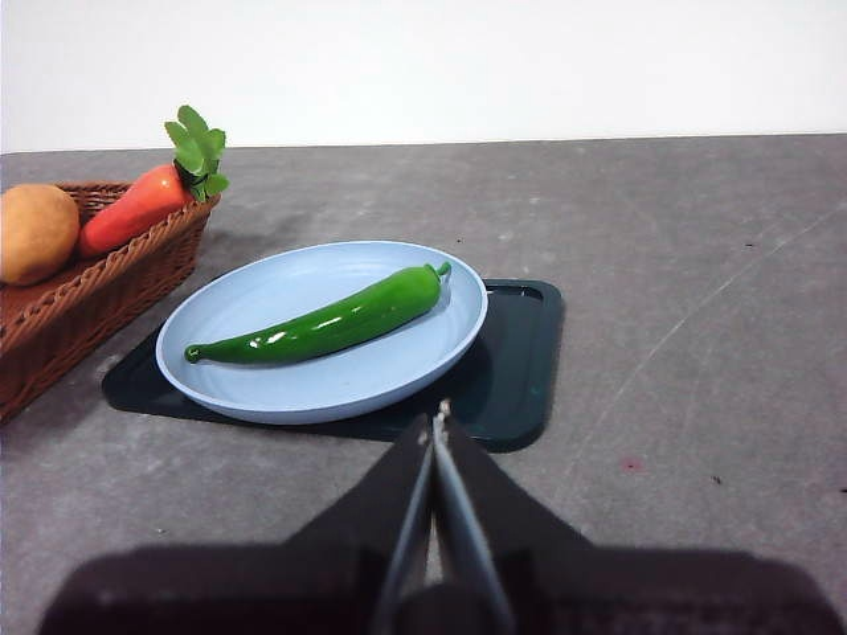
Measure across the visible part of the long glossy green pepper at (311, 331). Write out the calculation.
Physical size ~ 13.8 cm
Edges: (226, 362), (440, 285)
Apparent size = sqrt((440 - 226)**2 + (362 - 285)**2) = 227 px
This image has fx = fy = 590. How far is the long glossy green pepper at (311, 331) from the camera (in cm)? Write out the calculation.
Distance from the camera = focal length * physical size / apparent size = 590 * 13.8 / 227 = 35.9 cm
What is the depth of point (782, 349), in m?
0.339
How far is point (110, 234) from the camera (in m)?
0.473
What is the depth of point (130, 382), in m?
0.364
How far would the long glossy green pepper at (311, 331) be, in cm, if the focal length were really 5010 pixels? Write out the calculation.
Distance from the camera = focal length * physical size / apparent size = 5010 * 13.8 / 227 = 304.6 cm
